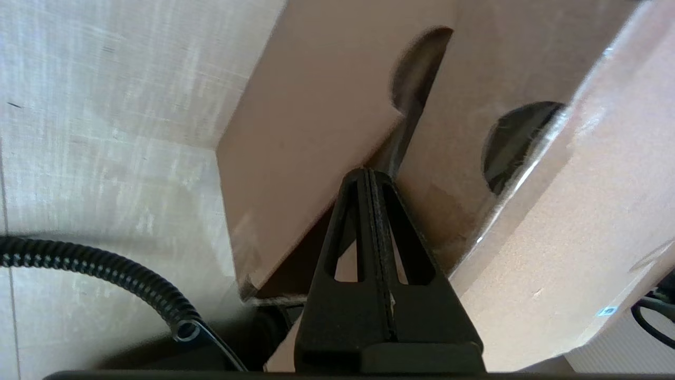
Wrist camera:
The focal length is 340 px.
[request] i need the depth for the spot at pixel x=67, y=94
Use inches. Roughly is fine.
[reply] 8in
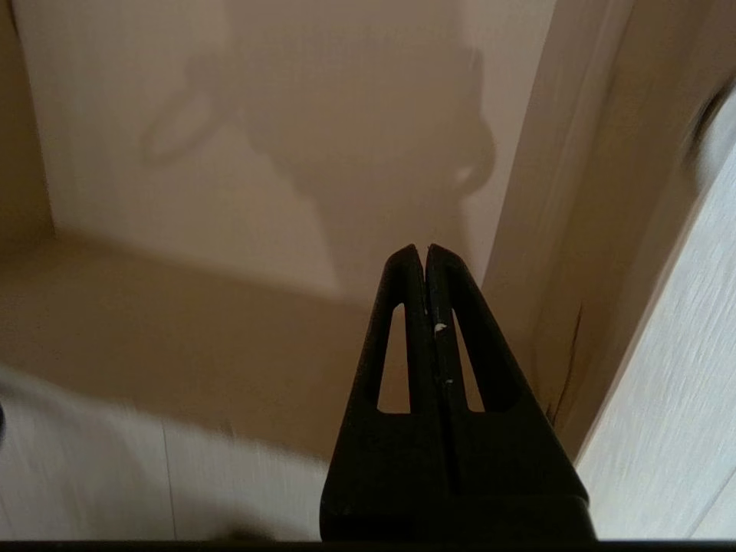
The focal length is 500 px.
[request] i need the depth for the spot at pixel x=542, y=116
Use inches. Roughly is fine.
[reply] 9in
